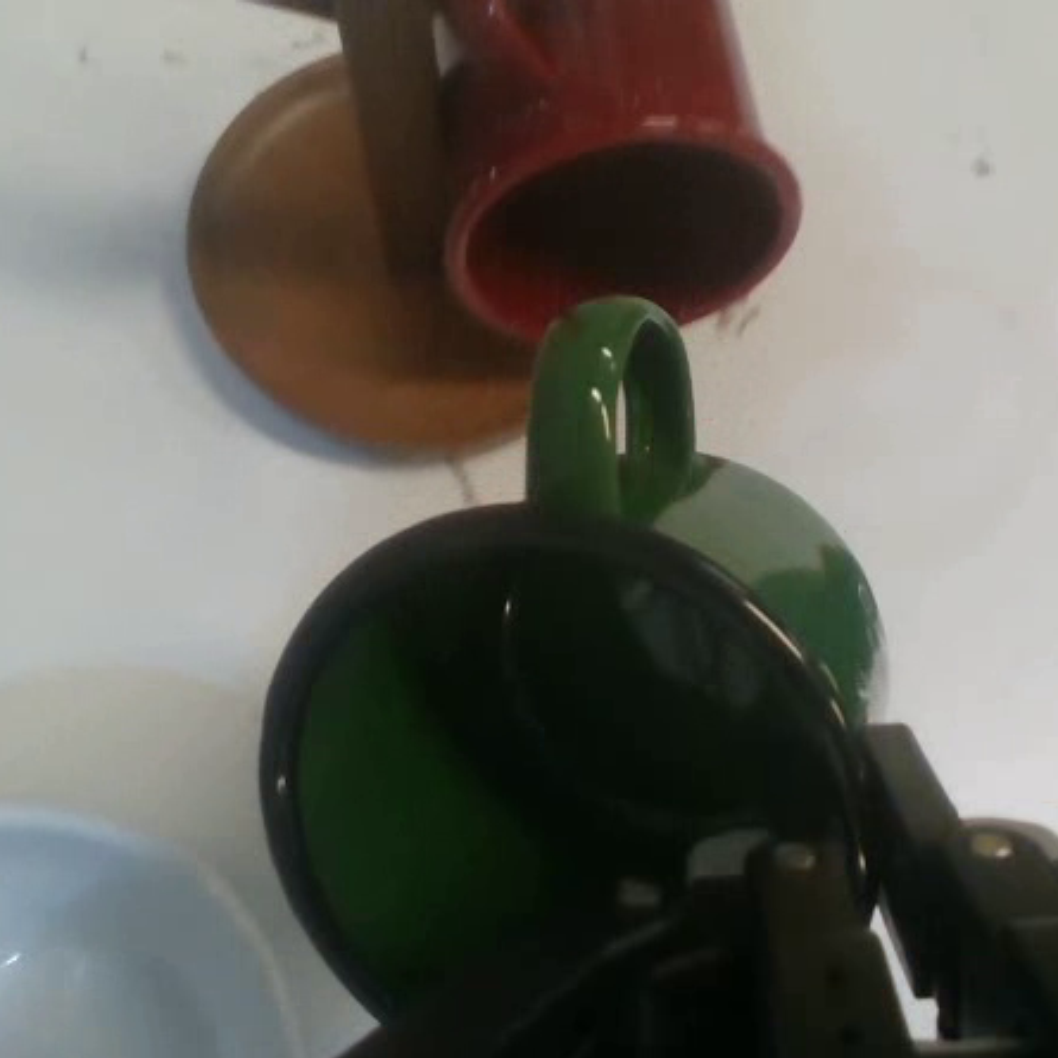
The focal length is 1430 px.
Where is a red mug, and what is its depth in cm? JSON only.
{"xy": [616, 167], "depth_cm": 45.4}
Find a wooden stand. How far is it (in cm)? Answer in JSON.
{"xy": [317, 224], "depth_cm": 46.8}
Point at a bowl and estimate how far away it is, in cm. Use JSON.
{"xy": [41, 975], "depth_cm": 40.5}
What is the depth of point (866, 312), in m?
0.487
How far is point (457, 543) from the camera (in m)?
0.183
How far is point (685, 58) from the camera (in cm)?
36.4
